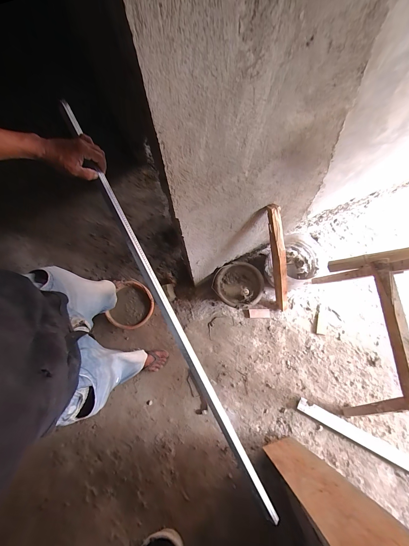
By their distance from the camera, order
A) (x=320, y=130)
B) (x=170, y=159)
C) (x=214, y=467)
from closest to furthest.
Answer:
1. (x=170, y=159)
2. (x=320, y=130)
3. (x=214, y=467)

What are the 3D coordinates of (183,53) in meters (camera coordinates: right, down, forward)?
(-0.030, -0.307, 0.345)

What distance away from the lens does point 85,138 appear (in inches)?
21.19

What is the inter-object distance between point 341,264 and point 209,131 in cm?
86.5

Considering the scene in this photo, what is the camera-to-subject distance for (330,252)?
60.89 inches

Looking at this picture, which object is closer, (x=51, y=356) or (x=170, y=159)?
(x=51, y=356)

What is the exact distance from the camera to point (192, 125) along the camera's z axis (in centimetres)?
45.8

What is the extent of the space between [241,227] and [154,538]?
4.172 ft

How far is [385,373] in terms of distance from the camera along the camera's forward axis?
4.176ft

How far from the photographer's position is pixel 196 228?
804mm

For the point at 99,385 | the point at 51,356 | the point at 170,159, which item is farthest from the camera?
the point at 99,385

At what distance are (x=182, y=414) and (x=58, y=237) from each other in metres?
1.284

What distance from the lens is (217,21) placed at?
1.122ft

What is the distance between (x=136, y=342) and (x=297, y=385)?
0.869 meters

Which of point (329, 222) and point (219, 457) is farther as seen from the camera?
point (329, 222)

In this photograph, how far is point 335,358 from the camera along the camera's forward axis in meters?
1.297

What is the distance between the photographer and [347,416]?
3.902 feet

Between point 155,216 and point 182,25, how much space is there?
4.110 feet

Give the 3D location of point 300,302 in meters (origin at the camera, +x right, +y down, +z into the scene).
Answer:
(0.553, 0.171, 1.411)

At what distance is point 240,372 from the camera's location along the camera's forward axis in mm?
1291

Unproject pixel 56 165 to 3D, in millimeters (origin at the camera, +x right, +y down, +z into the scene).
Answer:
(-305, -221, 506)

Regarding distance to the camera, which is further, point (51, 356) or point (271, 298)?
point (271, 298)

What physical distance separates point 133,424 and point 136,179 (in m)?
1.442
